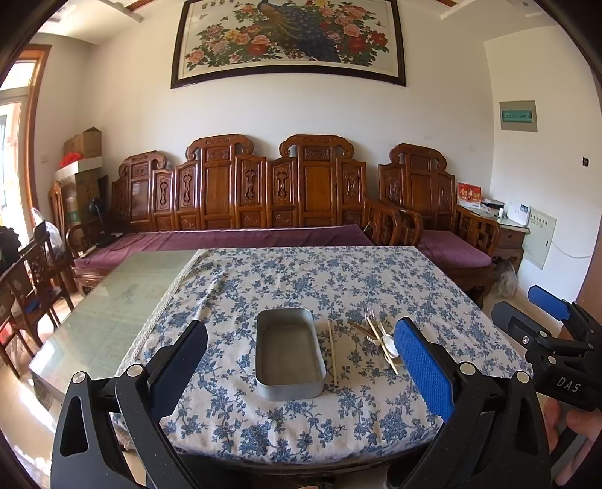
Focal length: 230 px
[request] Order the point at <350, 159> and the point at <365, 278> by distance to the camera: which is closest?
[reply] the point at <365, 278>
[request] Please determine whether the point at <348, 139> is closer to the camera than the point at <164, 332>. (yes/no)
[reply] no
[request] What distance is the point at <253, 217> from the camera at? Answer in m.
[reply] approximately 1.57 meters
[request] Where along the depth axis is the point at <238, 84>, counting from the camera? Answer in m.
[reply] approximately 1.29 meters
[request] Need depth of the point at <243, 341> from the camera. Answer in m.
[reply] approximately 0.49 meters
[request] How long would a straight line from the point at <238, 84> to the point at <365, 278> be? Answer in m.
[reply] approximately 1.57 meters
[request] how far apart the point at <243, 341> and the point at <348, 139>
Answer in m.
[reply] approximately 1.51 meters
